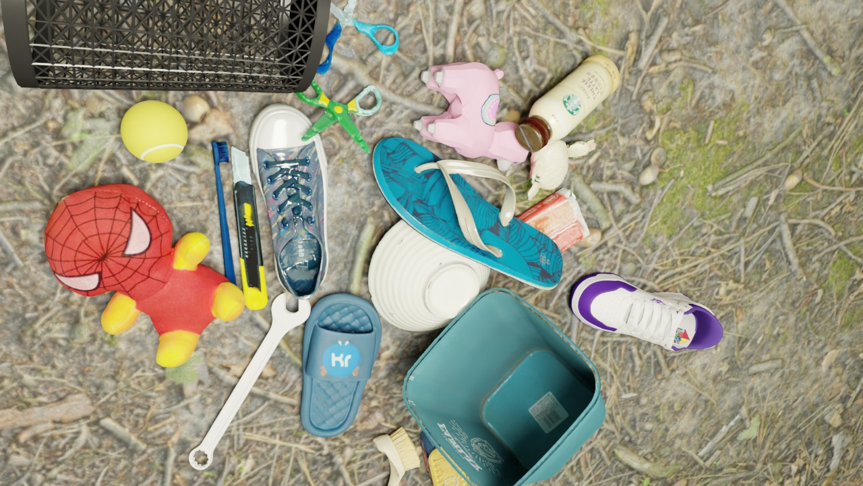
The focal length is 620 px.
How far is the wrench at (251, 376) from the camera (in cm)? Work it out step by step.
Opposite edges: (304, 298), (192, 467)
Physical span across the line of sight ≈ 26.1 cm
Span in the image = √((304 − 192)² + (467 − 298)²) = 203 px
Depth = focal length × physical span / span in the image = 620 × 26.1 / 203 = 79.7 cm
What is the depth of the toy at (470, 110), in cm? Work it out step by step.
Opposite edges: (413, 124), (517, 124)
Physical span across the line of sight ≈ 12.9 cm
Span in the image = 517 − 413 = 104 px
Depth = focal length × physical span / span in the image = 620 × 12.9 / 104 = 76.9 cm
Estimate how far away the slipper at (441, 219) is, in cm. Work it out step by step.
Opposite edges: (373, 151), (557, 284)
Physical span across the line of sight ≈ 27.9 cm
Span in the image = √((557 − 373)² + (284 − 151)²) = 227 px
Depth = focal length × physical span / span in the image = 620 × 27.9 / 227 = 76.2 cm
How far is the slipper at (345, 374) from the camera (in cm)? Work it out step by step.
Opposite edges: (342, 293), (335, 436)
Physical span across the line of sight ≈ 18.9 cm
Span in the image = √((342 − 335)² + (436 − 293)²) = 143 px
Depth = focal length × physical span / span in the image = 620 × 18.9 / 143 = 81.9 cm
